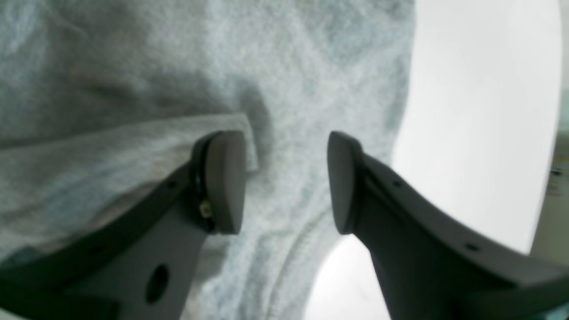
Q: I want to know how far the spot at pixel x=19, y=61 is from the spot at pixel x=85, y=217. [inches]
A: It's about 3.7in.
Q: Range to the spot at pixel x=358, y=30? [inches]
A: That's 7.3in.
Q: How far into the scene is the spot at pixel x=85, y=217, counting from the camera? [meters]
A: I'd say 0.141m.
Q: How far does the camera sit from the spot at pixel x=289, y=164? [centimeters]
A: It's roughly 17.4cm from the lens.
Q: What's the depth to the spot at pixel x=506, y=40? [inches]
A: Somewhere near 9.4in.
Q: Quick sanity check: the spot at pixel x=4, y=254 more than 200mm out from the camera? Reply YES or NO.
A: NO
